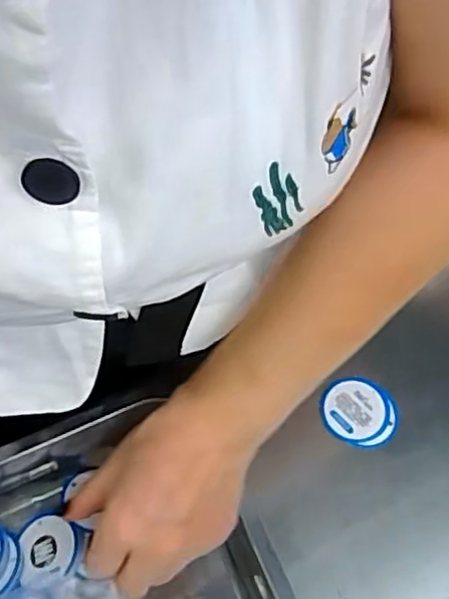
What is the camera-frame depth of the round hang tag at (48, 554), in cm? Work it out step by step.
Edge pixels: (47, 514), (47, 579)
Real size across the view ≈ 4.1 cm
Apparent size = 579 − 514 = 65 px
Focal length ≈ 660 px
Depth = focal length × real size / apparent size = 660 × 4.1 / 65 = 41.6 cm
